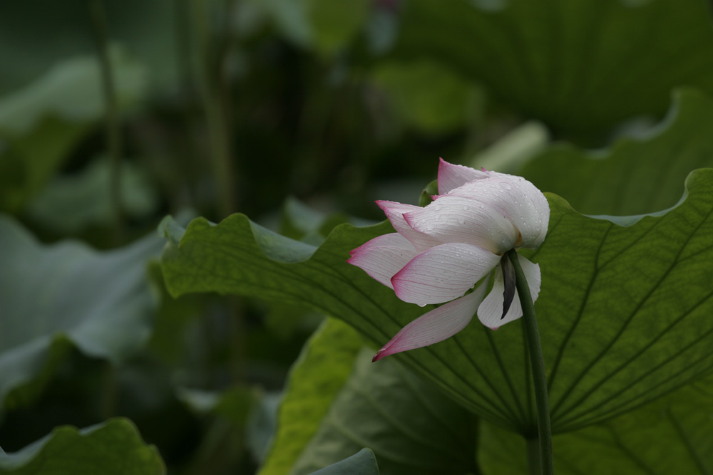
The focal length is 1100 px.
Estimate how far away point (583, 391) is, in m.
0.83
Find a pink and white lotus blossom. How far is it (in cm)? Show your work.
Pixel: (457, 253)
Endpoints: (374, 357), (531, 183)
Span in pixels = sqrt((531 - 374)^2 + (357 - 183)^2) = 234 px
Physical span: about 14.4 cm
Distance = focal length * physical span / span in pixels = 1100 * 14.4 / 234 = 67.7 cm
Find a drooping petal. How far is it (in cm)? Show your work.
Pixel: (435, 325)
Endpoints: (372, 360), (486, 288)
Span in pixels = sqrt((486 - 372)^2 + (360 - 288)^2) = 135 px
Physical span: about 8.4 cm
Distance = focal length * physical span / span in pixels = 1100 * 8.4 / 135 = 68.4 cm
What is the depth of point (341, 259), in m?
0.78
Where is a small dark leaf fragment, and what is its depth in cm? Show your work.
Pixel: (508, 283)
Endpoints: (504, 317), (507, 254)
Span in pixels = sqrt((507 - 504)^2 + (317 - 254)^2) = 63 px
Physical span: about 3.9 cm
Distance = focal length * physical span / span in pixels = 1100 * 3.9 / 63 = 68.1 cm
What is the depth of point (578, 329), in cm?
80.4
